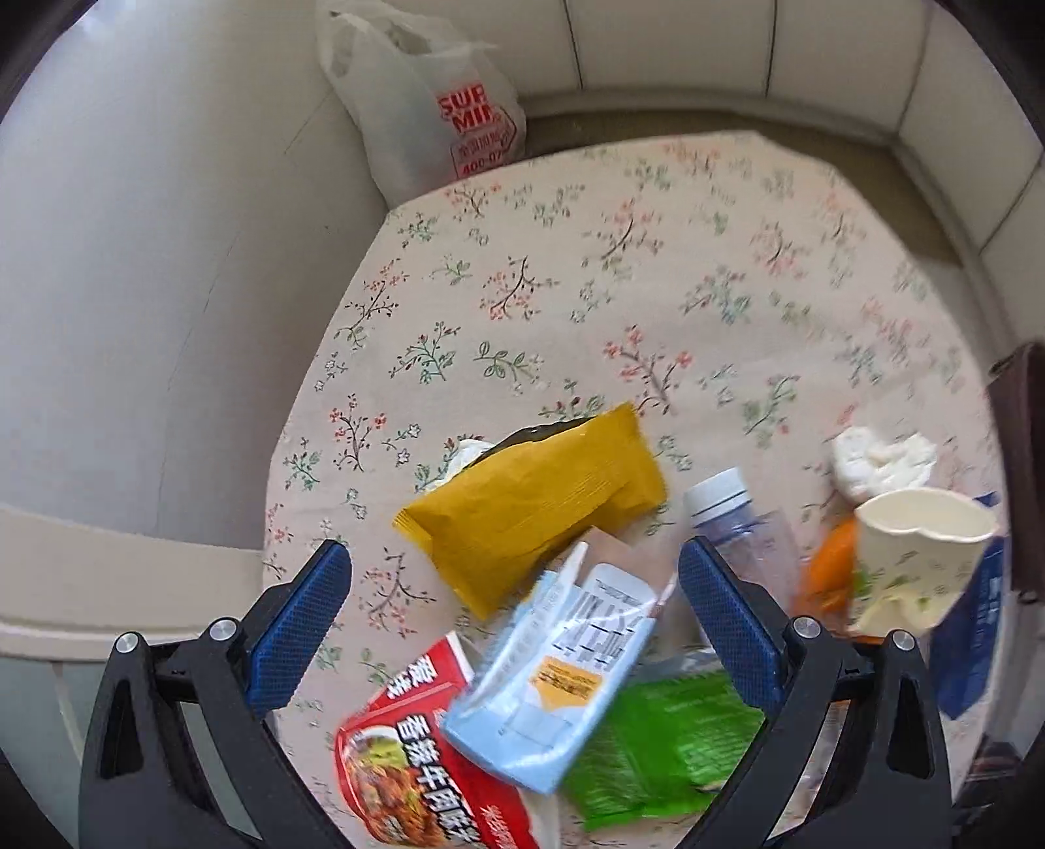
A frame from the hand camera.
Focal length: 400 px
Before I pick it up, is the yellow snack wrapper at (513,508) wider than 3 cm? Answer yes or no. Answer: yes
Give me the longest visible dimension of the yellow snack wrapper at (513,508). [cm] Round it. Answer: 12 cm
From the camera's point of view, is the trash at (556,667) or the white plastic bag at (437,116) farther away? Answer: the white plastic bag
